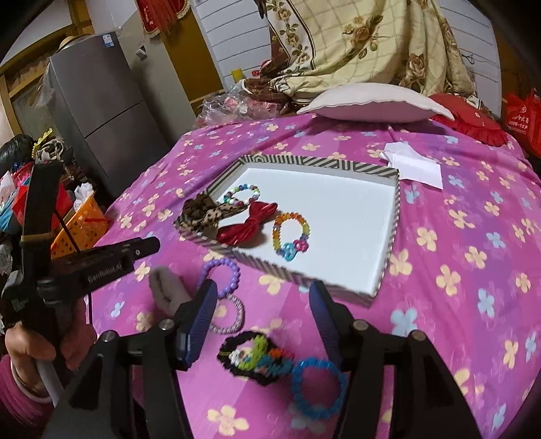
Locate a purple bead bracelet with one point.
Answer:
(221, 274)

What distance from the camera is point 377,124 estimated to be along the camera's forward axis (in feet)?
1.544

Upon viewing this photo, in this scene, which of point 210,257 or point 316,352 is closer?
point 316,352

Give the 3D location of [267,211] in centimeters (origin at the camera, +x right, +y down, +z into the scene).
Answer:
(1.0, -3.0, 31.0)

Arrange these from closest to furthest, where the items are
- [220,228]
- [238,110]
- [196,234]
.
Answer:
[196,234] → [220,228] → [238,110]

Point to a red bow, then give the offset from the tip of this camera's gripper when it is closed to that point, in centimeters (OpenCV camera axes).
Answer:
(246, 224), offset (-2.2, -4.6, 17.4)

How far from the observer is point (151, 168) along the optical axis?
2.362ft

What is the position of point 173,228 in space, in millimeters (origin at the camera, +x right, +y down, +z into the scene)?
(-179, -6, 397)

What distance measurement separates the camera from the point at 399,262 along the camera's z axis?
207 millimetres

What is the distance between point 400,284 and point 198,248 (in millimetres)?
301

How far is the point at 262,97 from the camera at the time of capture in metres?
0.802

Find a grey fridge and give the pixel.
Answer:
(98, 111)

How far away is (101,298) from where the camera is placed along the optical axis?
318 mm

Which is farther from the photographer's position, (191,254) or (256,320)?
(191,254)

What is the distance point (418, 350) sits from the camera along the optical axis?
0.174ft

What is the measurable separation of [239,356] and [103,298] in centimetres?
32.5

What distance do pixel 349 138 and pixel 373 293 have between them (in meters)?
0.420

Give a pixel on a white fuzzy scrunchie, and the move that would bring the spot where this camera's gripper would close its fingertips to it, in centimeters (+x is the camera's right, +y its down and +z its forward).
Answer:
(233,314), offset (-3.4, 6.4, 10.6)

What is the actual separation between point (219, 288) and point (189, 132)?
33.05 inches

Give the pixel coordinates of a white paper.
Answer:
(412, 164)

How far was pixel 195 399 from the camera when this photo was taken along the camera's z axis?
0.544 feet

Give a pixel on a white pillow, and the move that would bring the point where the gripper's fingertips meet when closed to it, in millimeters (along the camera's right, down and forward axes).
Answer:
(372, 101), offset (267, -350, 244)

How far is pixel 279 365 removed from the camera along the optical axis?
167 mm
